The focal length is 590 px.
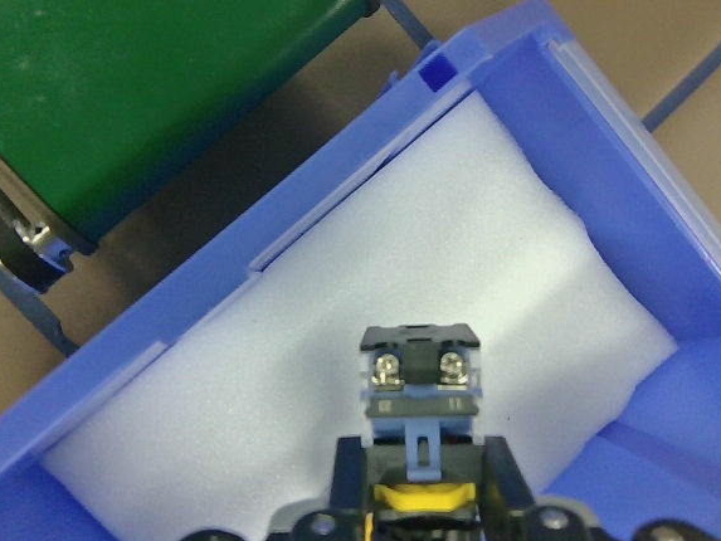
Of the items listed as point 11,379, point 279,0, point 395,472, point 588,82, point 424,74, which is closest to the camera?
point 395,472

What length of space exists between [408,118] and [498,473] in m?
0.099

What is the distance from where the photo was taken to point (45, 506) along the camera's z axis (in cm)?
24.0

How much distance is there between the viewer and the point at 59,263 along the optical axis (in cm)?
22.4

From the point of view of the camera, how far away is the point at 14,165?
0.215 metres

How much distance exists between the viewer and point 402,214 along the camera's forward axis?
0.281 m

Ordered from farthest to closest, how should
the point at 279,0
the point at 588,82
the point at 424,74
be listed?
1. the point at 588,82
2. the point at 279,0
3. the point at 424,74

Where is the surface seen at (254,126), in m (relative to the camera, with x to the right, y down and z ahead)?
(-0.054, -0.074, 0.300)

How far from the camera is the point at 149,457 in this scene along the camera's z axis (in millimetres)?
263

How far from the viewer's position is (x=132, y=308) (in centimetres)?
15.7

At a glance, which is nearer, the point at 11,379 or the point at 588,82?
the point at 588,82

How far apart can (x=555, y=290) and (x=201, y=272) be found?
0.193m

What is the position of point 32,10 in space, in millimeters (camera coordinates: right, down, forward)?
(-121, -96, 216)

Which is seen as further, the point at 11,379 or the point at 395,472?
the point at 11,379

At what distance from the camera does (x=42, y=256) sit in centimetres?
21.9

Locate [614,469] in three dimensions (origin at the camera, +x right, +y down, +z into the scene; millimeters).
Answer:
(118, 93, 270)

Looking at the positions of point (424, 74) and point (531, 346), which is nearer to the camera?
point (424, 74)

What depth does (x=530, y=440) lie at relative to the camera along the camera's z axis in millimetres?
290

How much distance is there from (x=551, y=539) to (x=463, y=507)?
3.6 centimetres

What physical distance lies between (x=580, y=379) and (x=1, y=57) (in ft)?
0.941

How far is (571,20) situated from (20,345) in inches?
13.25

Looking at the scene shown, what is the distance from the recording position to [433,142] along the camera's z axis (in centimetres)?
28.3

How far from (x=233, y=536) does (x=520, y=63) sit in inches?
9.10
